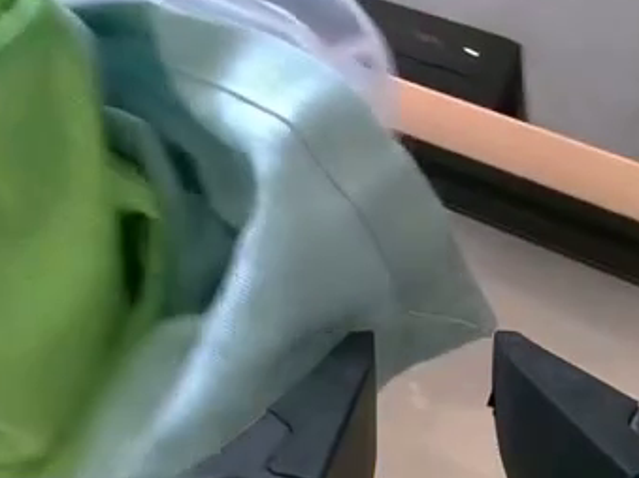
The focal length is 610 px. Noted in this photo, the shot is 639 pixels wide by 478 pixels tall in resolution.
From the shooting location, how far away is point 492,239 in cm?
24.9

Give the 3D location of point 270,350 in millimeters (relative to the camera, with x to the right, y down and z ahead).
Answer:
(-8, 19, 107)

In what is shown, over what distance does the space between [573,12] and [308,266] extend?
1.199 metres

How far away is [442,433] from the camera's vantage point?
247mm

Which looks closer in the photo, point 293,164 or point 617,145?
point 293,164

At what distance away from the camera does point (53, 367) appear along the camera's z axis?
0.146 meters

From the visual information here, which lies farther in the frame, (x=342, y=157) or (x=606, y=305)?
(x=606, y=305)

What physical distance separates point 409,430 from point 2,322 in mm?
166

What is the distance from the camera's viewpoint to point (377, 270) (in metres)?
0.114

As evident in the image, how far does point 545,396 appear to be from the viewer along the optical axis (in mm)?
76

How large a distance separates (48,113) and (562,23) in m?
1.174

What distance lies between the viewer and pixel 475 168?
0.799ft

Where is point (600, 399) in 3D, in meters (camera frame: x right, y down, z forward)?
(0.035, 0.020, 0.073)

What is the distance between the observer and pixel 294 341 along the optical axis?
0.109m

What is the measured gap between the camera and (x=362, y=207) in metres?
0.111

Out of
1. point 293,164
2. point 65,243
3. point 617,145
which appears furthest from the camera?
point 617,145

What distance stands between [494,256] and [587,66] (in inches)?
39.56

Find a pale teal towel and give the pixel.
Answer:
(315, 194)
